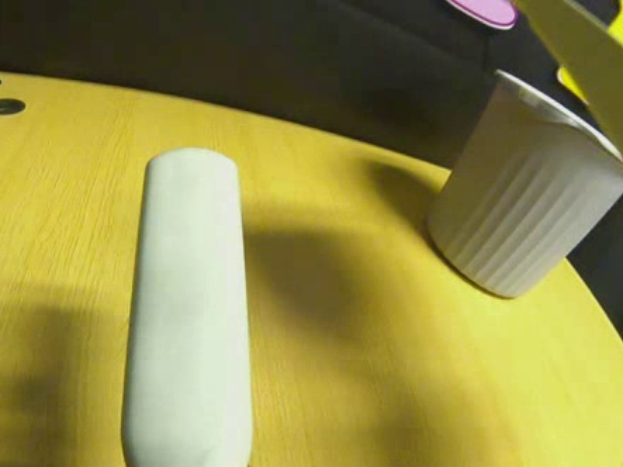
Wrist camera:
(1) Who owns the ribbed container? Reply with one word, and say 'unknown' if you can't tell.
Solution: Unknown
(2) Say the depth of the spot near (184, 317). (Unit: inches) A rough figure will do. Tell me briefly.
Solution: Depth: 5 inches.
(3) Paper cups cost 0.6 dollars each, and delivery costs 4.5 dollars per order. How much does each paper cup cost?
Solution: 0.6 dollars
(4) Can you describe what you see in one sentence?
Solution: A long, pale, rounded object is in the foreground over a light wood surface, with a white ribbed container to the right and a dark backdrop behind.
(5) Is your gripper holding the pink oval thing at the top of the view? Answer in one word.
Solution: No
